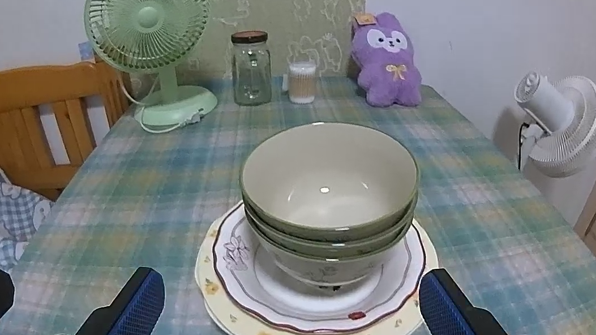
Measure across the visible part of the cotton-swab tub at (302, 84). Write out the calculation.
Real span ≈ 8.3 cm
Edge pixels: (299, 61), (299, 103)
Span in the image = 103 - 61 = 42 px
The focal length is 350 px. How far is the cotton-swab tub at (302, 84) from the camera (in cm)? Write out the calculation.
Depth = focal length * real span / span in the image = 350 * 8.3 / 42 = 69.2 cm
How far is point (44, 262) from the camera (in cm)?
31.8
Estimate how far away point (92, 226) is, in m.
0.377
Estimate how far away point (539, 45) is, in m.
0.750
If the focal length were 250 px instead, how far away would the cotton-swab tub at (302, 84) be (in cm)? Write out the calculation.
Depth = focal length * real span / span in the image = 250 * 8.3 / 42 = 49.4 cm
